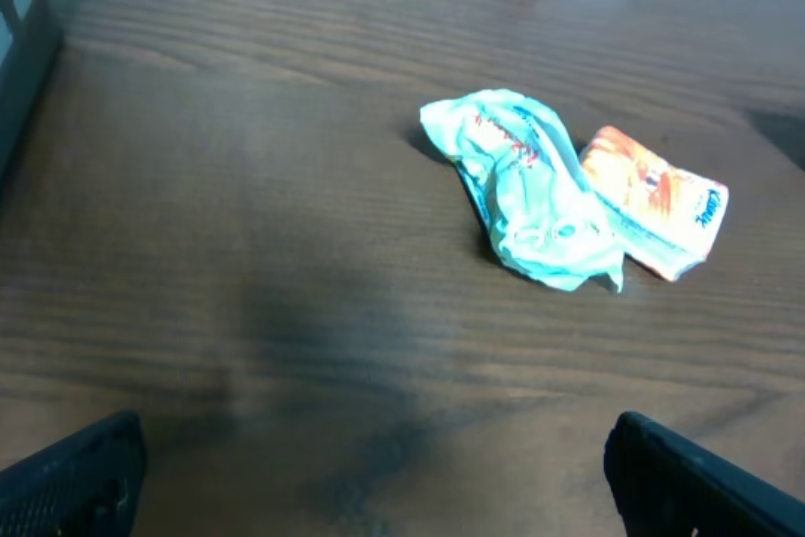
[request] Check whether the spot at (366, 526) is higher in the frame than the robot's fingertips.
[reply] No.
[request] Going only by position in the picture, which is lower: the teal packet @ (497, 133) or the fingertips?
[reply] The fingertips are lower in the picture.
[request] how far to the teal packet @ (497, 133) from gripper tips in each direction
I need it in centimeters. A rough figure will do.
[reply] The gripper-frame move from the fingertips to the teal packet @ (497, 133) is 6 cm right, 3 cm up and 16 cm forward.
